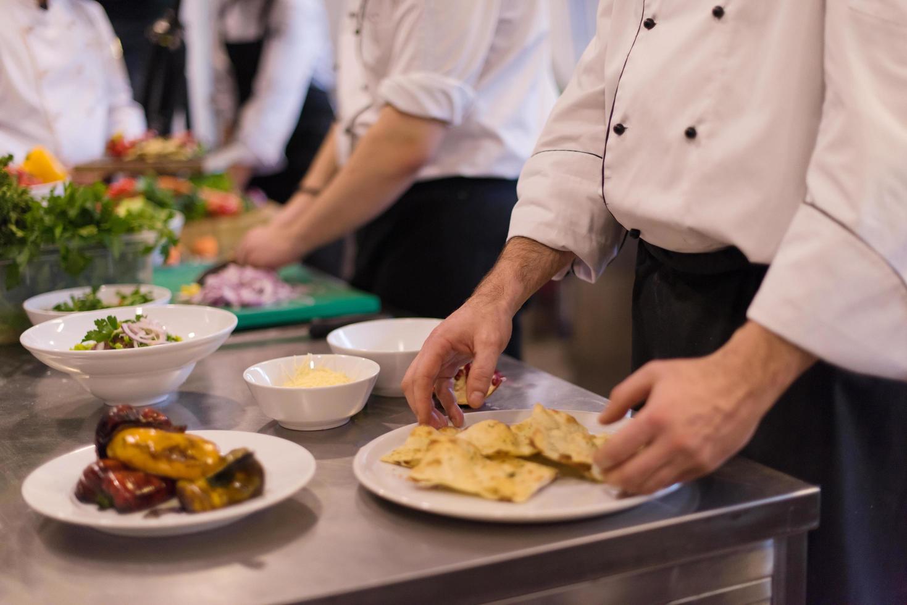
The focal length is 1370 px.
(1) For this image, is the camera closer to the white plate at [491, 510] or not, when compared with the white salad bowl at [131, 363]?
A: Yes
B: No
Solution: A: Yes
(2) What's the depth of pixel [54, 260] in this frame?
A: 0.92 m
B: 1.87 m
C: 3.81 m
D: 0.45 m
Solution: B: 1.87 m
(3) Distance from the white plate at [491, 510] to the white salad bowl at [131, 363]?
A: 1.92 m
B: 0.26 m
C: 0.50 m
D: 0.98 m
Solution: C: 0.50 m
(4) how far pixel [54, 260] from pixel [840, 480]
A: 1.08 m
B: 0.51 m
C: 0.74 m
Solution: A: 1.08 m
